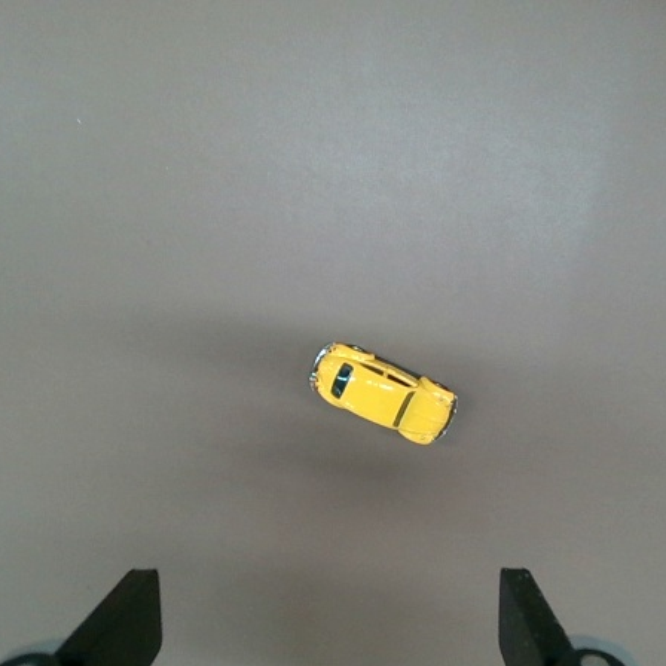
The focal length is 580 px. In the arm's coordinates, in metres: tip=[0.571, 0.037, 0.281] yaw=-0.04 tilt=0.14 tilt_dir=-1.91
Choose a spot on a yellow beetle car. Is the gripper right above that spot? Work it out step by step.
Yellow beetle car: at (354, 379)
Going straight down, the gripper lands at: (367, 373)
Gap right in the picture ≈ -0.009 m
Gap up in the picture ≈ -0.004 m
Picture right, in the arm's axes = (cos(yaw), sin(yaw)) = (cos(-0.04), sin(-0.04)) = (0.999, -0.040)
Picture up, in the arm's axes = (-sin(yaw), cos(yaw)) = (0.040, 0.999)
Move = gap right × picture right + gap up × picture up = -0.009 × (0.999, -0.040) + (-0.004) × (0.040, 0.999) = (-0.009, -0.004) m
New position = tip + move = (0.571, 0.037) + (-0.009, -0.004) = (0.562, 0.033) m
Length of the move = √((-0.009)² + (-0.004)²) = 0.010 m
Lined up (within 0.02 m)? 0.010 < 0.02, so yes
